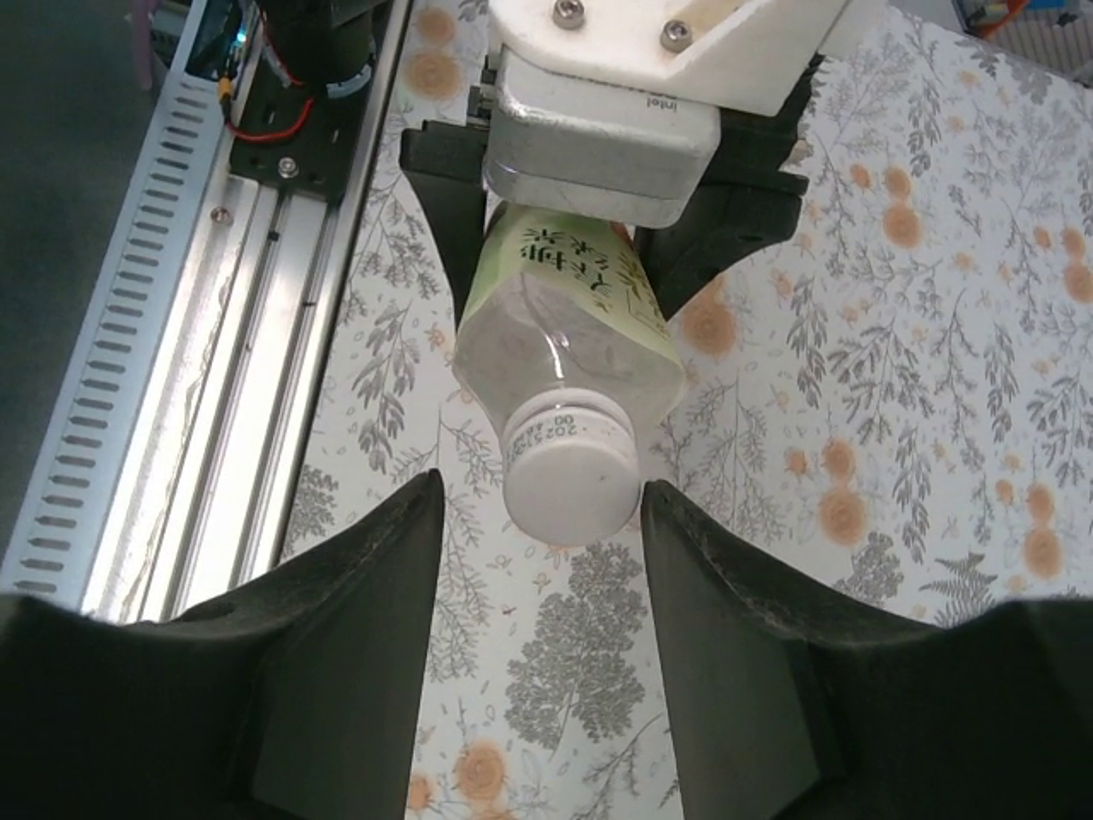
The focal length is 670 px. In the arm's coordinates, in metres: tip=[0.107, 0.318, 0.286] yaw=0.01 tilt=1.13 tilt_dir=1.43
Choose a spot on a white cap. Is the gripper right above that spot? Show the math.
White cap: pixel (574, 465)
Where the gripper would land: (542, 493)
Error right in the picture ≈ 0.003 m
Error up in the picture ≈ 0.005 m
Picture right, in the arm's axes = (cos(yaw), sin(yaw)) = (cos(0.01), sin(0.01)) = (1.000, 0.010)
Picture up, in the arm's axes = (-sin(yaw), cos(yaw)) = (-0.010, 1.000)
Move = error right · picture right + error up · picture up = 0.003 · (1.000, 0.010) + 0.005 · (-0.010, 1.000) = (0.003, 0.005) m
Goal = tip + move = (0.107, 0.318) + (0.003, 0.005) = (0.110, 0.323) m
Distance to move = √(0.003² + 0.005²) = 0.006 m
Lined up (within 0.02 m)? 0.006 < 0.02, so yes
